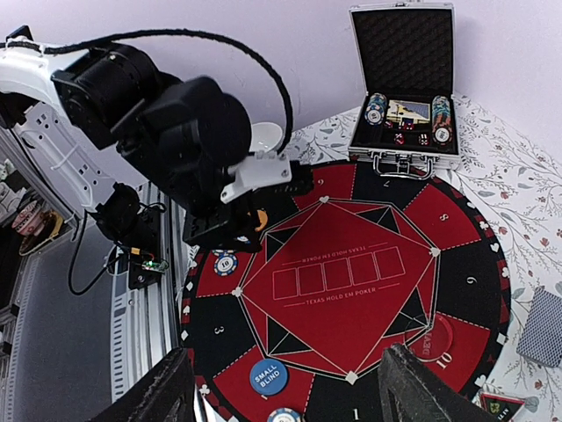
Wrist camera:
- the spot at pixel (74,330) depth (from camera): 46 centimeters
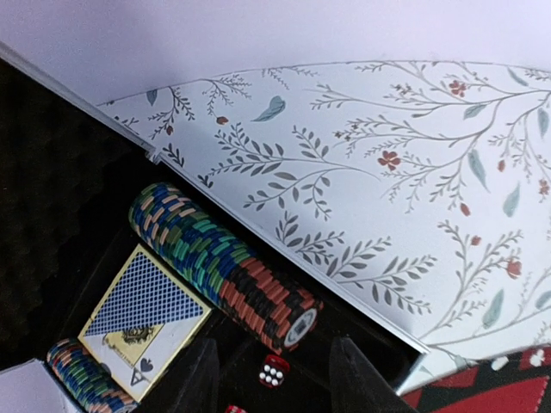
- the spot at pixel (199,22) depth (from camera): 16 centimeters
